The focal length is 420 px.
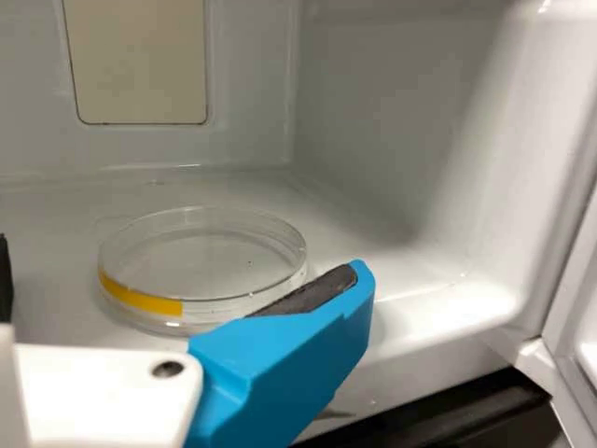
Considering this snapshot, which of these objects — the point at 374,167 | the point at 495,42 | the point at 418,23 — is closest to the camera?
the point at 495,42

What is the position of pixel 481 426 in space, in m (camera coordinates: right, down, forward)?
(0.079, 0.087, 0.182)

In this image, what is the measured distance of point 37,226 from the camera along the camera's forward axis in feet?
0.797

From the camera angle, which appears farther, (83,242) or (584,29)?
(83,242)

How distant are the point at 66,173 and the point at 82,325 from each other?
0.207 meters

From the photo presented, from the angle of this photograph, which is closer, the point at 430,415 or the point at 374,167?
the point at 430,415

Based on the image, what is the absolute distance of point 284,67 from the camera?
1.150 feet

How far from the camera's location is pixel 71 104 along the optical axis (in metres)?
0.311

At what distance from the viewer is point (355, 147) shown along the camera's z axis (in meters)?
0.298

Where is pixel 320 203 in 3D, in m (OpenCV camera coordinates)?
(0.016, -0.014, 0.299)

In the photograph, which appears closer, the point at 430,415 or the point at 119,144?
the point at 430,415

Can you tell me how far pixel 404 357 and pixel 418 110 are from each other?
0.462 feet

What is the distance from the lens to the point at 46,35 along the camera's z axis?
28.8cm

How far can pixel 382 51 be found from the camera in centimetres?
26.1

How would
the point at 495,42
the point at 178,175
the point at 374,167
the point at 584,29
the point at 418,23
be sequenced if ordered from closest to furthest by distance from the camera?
the point at 584,29 < the point at 495,42 < the point at 418,23 < the point at 374,167 < the point at 178,175

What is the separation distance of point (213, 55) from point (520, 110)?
23.5 centimetres

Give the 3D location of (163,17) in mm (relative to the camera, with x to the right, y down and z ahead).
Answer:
(-98, -150, 309)

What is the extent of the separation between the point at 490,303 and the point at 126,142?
284mm

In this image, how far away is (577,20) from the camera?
0.512ft

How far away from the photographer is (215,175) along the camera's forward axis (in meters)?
0.348

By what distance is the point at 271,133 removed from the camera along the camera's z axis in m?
0.369

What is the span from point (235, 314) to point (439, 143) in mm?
144
